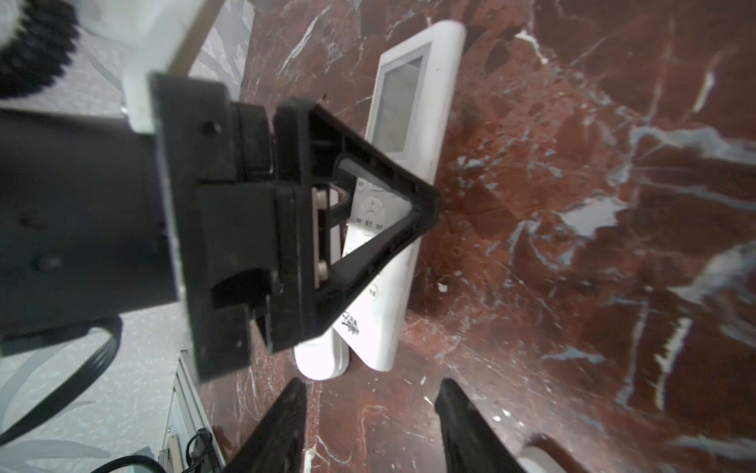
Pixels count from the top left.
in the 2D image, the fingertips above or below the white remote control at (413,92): below
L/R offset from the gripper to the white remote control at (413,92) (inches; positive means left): -0.9
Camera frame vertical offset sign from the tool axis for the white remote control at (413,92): up
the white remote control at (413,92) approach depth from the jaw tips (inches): 3.2
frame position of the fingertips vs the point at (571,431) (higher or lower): higher
